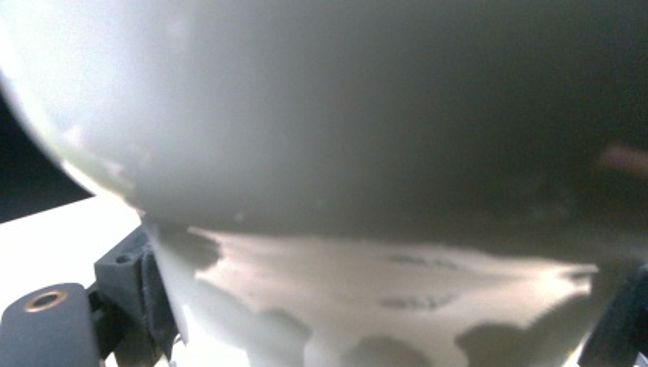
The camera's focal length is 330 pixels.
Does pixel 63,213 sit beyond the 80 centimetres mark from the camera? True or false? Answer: False
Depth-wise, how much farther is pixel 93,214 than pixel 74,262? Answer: 9.6 centimetres
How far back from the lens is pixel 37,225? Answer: 46.6 centimetres
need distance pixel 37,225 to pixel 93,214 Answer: 6.7 centimetres
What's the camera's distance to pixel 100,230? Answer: 47.0 centimetres
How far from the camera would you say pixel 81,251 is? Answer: 42.5 centimetres
